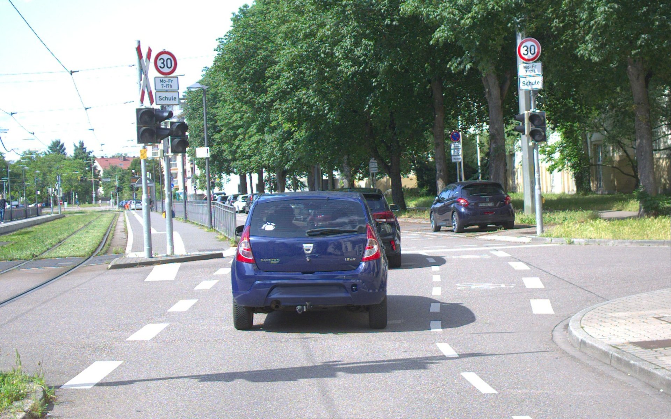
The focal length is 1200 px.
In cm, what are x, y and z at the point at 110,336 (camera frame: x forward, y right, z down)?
(1291, -240, 140)

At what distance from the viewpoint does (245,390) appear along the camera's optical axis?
9.34 metres

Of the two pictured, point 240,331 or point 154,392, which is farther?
point 240,331

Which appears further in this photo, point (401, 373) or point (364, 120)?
point (364, 120)

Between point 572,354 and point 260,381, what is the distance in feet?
10.5

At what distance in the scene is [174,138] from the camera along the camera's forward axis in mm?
25455

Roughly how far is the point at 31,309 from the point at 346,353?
6.15 meters

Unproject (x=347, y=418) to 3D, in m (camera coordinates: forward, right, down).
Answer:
(8.16, 0.10, 1.44)

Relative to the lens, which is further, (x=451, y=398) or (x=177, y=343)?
(x=177, y=343)

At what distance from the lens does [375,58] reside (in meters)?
46.3

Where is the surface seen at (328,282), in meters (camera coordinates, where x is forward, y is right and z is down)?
(12.46, -0.05, 0.80)

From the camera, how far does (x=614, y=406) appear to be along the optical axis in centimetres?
852

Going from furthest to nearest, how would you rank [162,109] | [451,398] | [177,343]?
[162,109] > [177,343] > [451,398]

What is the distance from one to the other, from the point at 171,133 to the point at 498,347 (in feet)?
47.8

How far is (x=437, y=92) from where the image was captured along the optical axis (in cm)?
5052

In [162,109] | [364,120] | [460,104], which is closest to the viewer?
[162,109]

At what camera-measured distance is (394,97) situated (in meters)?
48.6

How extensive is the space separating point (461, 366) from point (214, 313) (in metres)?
5.35

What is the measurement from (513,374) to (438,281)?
8.75 metres

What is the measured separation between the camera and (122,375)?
9948 millimetres

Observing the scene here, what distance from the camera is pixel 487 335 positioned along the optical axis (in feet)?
41.7

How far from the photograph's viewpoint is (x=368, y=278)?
12587mm

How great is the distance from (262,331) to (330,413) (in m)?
4.71
